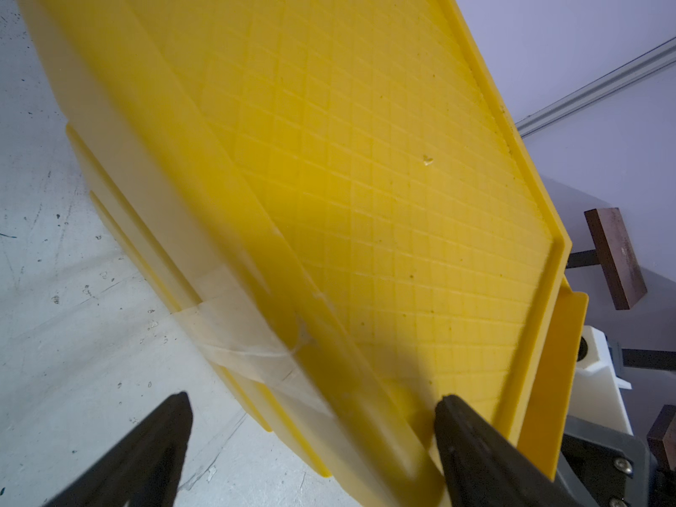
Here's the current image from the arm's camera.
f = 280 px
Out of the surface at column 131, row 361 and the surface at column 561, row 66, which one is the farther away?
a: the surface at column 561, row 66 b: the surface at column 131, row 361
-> a
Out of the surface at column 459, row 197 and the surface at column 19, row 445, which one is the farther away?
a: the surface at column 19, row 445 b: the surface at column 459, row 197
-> a
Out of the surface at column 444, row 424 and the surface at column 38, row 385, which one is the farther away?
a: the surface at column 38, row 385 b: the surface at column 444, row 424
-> a
